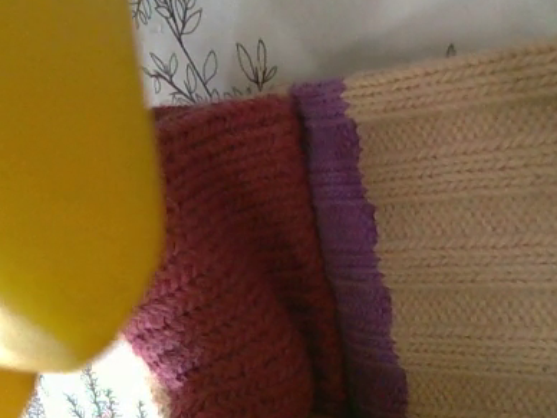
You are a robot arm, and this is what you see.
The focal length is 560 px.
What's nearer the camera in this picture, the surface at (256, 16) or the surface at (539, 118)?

The surface at (539, 118).

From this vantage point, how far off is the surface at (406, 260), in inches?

2.9in.

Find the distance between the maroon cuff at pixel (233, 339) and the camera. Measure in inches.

2.8in.

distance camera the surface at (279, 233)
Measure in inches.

3.1in.

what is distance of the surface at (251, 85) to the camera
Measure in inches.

3.6in.

